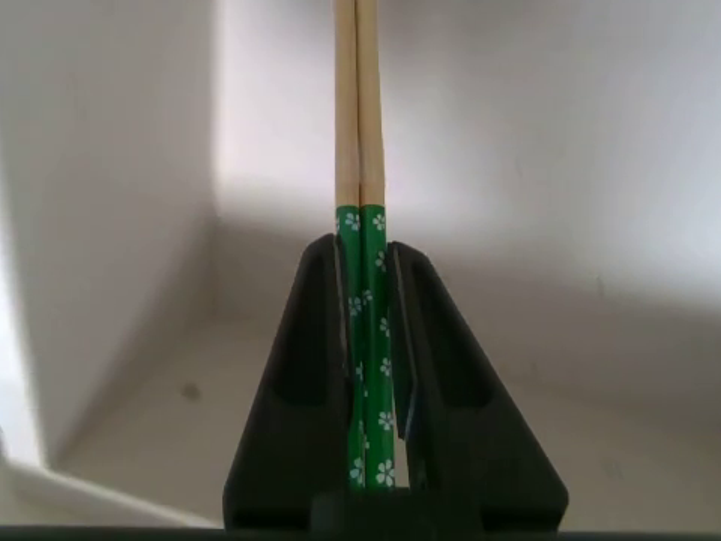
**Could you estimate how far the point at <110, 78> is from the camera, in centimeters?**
Approx. 17.2 cm.

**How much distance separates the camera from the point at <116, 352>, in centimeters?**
Approx. 21.3 cm.

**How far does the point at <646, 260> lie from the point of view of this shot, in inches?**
Approx. 9.8 in.

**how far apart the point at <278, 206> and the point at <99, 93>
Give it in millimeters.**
Approx. 116 mm.

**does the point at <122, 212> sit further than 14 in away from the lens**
No.

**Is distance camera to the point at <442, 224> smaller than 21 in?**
Yes.

